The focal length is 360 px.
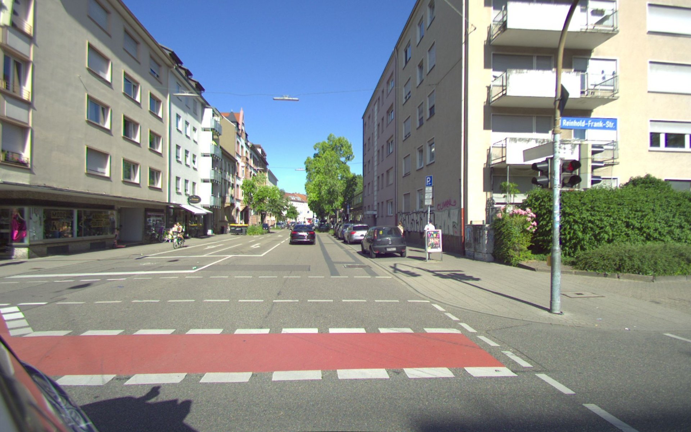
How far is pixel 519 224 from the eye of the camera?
41.1 feet

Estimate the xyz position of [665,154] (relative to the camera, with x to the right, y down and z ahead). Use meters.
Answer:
(15.45, -2.78, 17.01)

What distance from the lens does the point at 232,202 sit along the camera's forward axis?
50589 millimetres

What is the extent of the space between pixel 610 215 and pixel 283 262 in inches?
456

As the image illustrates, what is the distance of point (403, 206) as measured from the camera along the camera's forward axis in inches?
1095

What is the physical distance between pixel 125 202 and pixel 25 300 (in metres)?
18.0

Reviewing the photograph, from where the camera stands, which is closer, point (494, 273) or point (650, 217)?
point (494, 273)

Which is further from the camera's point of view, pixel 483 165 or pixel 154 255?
pixel 154 255

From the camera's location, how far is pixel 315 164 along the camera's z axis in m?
70.6

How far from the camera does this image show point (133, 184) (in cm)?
2434

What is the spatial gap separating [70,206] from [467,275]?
19.0 meters

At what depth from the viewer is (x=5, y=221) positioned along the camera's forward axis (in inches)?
699

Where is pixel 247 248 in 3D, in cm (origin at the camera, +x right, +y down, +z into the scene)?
(-570, 201, 2220)

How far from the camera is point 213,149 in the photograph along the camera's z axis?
3964cm

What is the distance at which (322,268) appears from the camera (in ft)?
41.1

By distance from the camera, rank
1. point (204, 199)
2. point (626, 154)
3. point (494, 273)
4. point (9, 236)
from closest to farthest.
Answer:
point (494, 273) → point (9, 236) → point (626, 154) → point (204, 199)

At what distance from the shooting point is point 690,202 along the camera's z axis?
1225 centimetres

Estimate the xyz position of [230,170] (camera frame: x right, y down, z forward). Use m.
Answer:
(-16.37, -6.36, 53.62)

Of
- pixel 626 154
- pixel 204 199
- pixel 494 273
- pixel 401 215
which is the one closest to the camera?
pixel 494 273

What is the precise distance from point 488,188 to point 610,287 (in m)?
8.12

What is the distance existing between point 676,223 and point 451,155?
8967mm

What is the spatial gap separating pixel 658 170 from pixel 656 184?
337 cm
